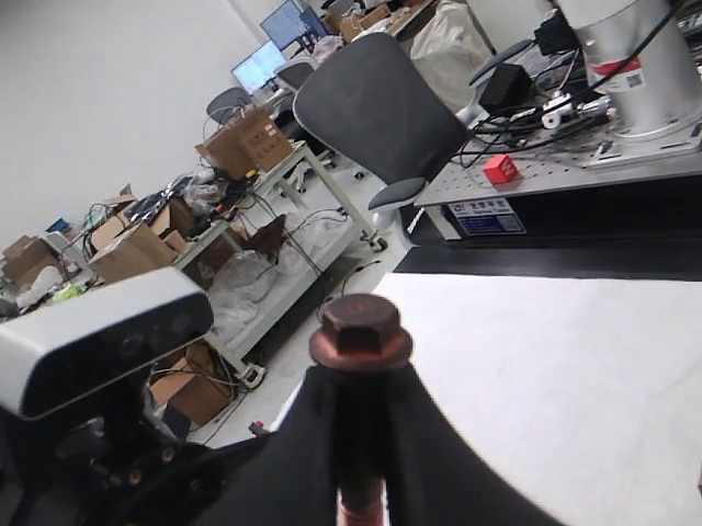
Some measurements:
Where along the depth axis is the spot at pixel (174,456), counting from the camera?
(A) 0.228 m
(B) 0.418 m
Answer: A
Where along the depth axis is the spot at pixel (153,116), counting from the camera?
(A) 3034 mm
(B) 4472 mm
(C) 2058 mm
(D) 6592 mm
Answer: A
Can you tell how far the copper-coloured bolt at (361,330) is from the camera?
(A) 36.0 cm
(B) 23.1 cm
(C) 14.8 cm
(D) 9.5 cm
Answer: D
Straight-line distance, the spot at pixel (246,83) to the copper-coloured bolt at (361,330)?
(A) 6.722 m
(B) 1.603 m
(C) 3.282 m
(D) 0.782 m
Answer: C
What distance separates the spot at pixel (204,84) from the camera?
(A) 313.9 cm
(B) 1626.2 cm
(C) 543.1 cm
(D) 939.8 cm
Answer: A
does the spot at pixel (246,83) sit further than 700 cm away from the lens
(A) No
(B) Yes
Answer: A
